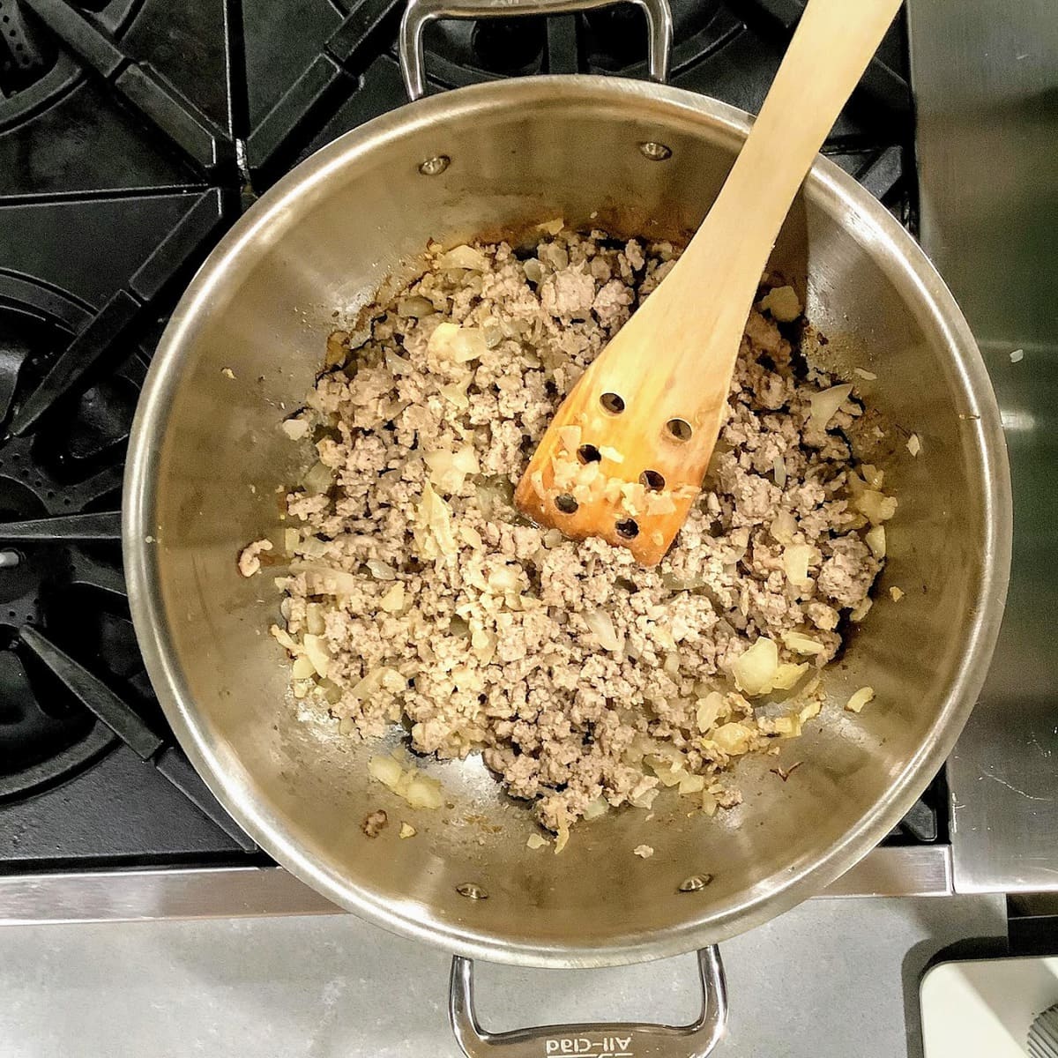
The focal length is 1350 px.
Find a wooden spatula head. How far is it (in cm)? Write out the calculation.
Pixel: (624, 450)
Opposite edges: (576, 539), (673, 365)
Span in pixels = sqrt((673 - 576)^2 + (539 - 365)^2) = 199 px
Physical span ≈ 6.9 cm
Distance from the camera = focal length * physical span / span in pixels = 1350 * 6.9 / 199 = 46.8 cm
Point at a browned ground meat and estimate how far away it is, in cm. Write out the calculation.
Pixel: (545, 597)
Opposite edges: (286, 428), (836, 650)
Span in pixels = sqrt((836 - 286)^2 + (650 - 428)^2) = 593 px
Physical span ≈ 21.4 cm
Distance from the camera = focal length * physical span / span in pixels = 1350 * 21.4 / 593 = 48.7 cm
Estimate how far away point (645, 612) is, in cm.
48.5
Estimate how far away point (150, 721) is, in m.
0.48
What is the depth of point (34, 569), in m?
0.49
